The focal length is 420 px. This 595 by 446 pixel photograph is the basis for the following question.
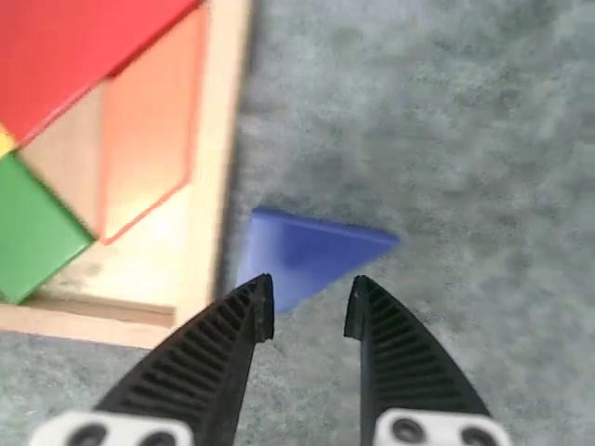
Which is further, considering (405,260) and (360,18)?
(405,260)

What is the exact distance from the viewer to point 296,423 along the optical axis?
0.530 feet

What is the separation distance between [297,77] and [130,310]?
0.095 metres

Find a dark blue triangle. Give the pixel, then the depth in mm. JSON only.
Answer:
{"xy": [302, 255], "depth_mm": 135}

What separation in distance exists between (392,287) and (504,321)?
0.139ft

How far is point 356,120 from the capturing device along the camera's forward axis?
0.129 meters

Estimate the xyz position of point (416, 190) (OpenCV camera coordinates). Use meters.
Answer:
(0.036, -0.011, 0.136)

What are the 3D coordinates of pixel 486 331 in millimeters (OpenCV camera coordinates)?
(64, 39, 151)

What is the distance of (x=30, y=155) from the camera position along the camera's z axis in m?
0.123

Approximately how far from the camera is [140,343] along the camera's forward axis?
0.141m

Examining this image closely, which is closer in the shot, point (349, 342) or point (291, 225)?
point (291, 225)

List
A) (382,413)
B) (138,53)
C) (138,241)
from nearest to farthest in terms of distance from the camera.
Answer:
1. (382,413)
2. (138,53)
3. (138,241)

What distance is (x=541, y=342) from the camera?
15.3cm

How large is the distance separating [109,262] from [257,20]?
0.090 m

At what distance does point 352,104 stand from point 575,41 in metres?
0.067

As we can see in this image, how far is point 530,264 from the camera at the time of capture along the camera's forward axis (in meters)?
0.143

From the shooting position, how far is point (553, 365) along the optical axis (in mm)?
155

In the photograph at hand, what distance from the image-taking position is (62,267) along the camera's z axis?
13.2 cm
